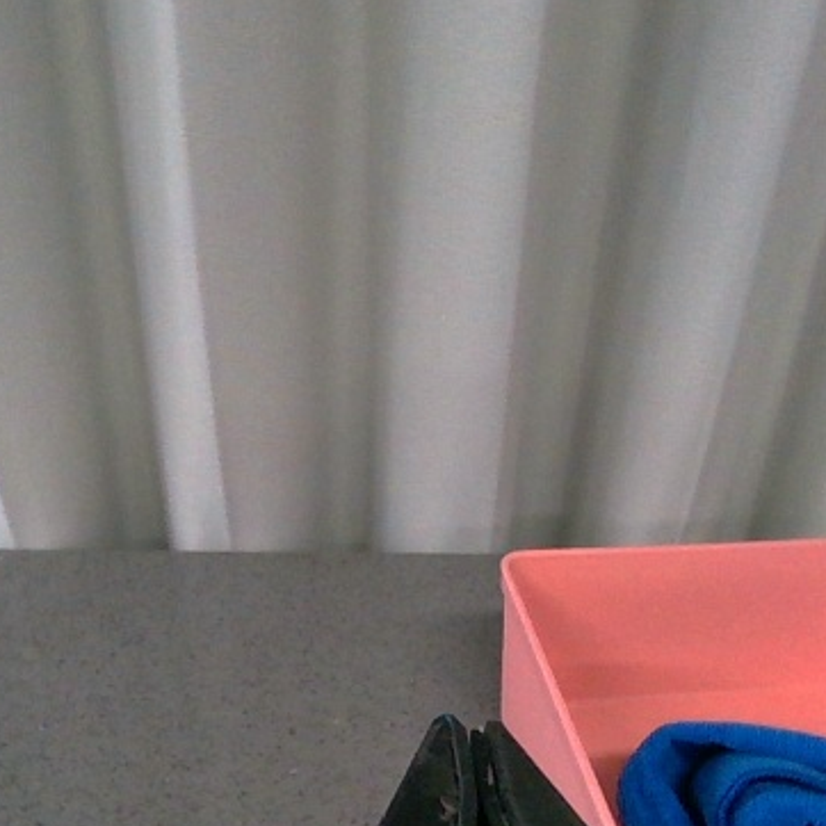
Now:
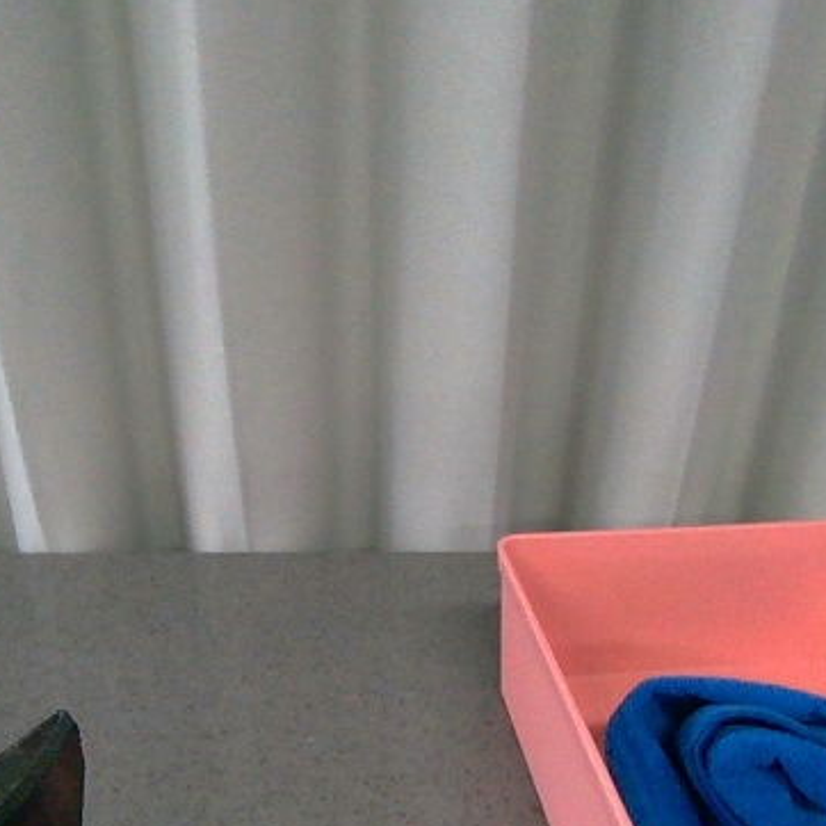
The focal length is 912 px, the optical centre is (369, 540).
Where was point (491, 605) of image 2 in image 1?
[491, 617]
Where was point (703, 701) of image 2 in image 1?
[727, 749]
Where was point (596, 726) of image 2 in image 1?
[603, 766]
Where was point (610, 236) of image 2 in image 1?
[627, 217]
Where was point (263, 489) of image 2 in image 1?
[247, 486]
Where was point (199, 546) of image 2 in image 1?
[179, 544]
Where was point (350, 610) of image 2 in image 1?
[339, 619]
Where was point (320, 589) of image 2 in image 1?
[307, 595]
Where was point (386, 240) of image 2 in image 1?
[383, 218]
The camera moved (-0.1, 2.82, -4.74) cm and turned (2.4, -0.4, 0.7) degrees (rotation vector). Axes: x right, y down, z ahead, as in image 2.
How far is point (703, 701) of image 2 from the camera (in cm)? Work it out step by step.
Match in image 1: (727, 749)
Lens distortion: small
Corrected for the turn = (727, 749) rotated by (-2.4, 0.4, -0.7) degrees = (741, 786)
Shift in y = 786 - 701 = 85 px
Pixels from centre = 786 - 540 = 246 px
Depth = (focal length * move down - pixels from centre * move ahead) / shift = (912 * 2.82 - 246 * (-4.74)) / 85 = (2571.84 - (-1166.04)) / 85 = 3737.88 / 85 = 44.0 cm
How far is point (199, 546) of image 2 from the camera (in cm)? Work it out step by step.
Match in image 1: (179, 544)
Lens distortion: small
Corrected for the turn = (179, 544) rotated by (-2.4, 0.4, -0.7) degrees = (186, 584)
Shift in y = 584 - 546 = 38 px
Pixels from centre = 584 - 540 = 44 px
Depth = (focal length * move down - pixels from centre * move ahead) / shift = (912 * 2.82 - 44 * (-4.74)) / 38 = (2571.84 - (-208.56)) / 38 = 2780.4 / 38 = 73.2 cm
